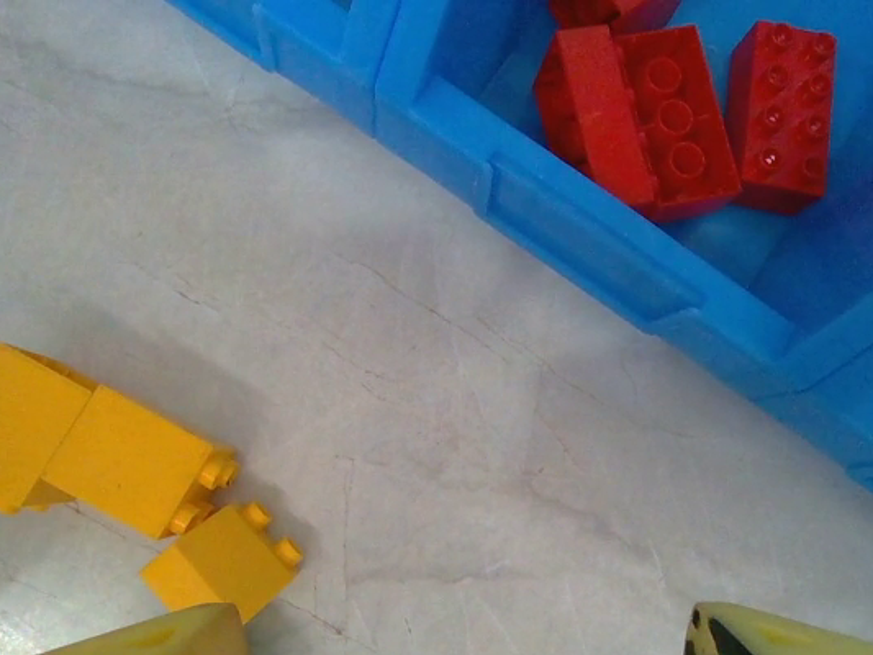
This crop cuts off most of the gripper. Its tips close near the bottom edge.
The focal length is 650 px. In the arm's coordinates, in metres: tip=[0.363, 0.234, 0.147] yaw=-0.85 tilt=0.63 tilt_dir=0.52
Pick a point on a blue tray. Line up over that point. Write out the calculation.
Blue tray: at (836, 311)
Spot straight below the gripper: (410, 556)
Error right in the image ≈ 0.106 m
Error up in the image ≈ 0.066 m
Image right, in the arm's axes = (cos(yaw), sin(yaw)) = (cos(-0.85), sin(-0.85)) = (0.660, -0.751)
Image up, in the arm's axes = (-sin(yaw), cos(yaw)) = (0.751, 0.660)
Move = error right * image right + error up * image up = 0.106 * (0.660, -0.751) + 0.066 * (0.751, 0.660) = (0.120, -0.036) m
New position = tip + move = (0.363, 0.234) + (0.120, -0.036) = (0.483, 0.198) m
Distance to move = sqrt(0.120^2 + (-0.036)^2) = 0.125 m
Lined up before moving (within 0.02 m)? 0.125 >= 0.02, so no
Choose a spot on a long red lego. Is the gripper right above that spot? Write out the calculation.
Long red lego: at (782, 72)
Spot straight below the gripper: (410, 556)
Error right in the image ≈ 0.132 m
Error up in the image ≈ 0.170 m
Image right, in the arm's axes = (cos(yaw), sin(yaw)) = (cos(-0.85), sin(-0.85)) = (0.660, -0.751)
Image up, in the arm's axes = (-sin(yaw), cos(yaw)) = (0.751, 0.660)
Move = error right * image right + error up * image up = 0.132 * (0.660, -0.751) + 0.170 * (0.751, 0.660) = (0.215, 0.013) m
New position = tip + move = (0.363, 0.234) + (0.215, 0.013) = (0.578, 0.247) m
Distance to move = sqrt(0.215^2 + 0.013^2) = 0.215 m
Lined up (within 0.02 m)? 0.215 >= 0.02, so no
